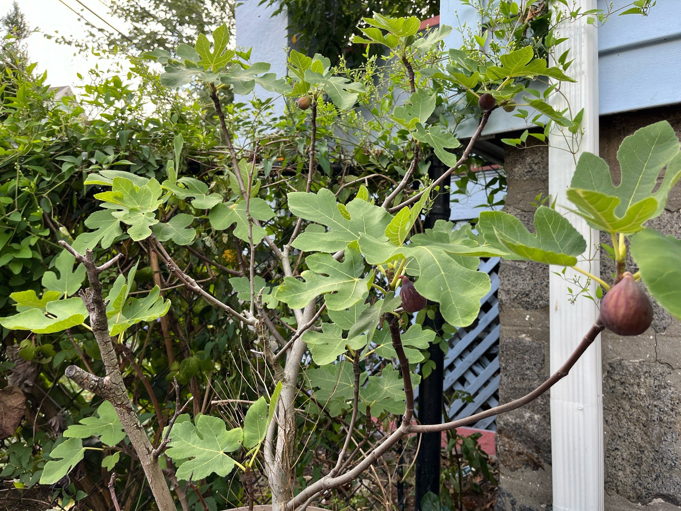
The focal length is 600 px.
the bare branch at 525,397 z-depth: 606 millimeters
measured depth of the ripe purple fig at 626,308: 492 millimeters
3D distance between the ripe purple fig at 626,308 and the bare branch at 525,397: 159 millimeters
distance the spot at 635,182 to the spot at 479,282: 162 millimeters
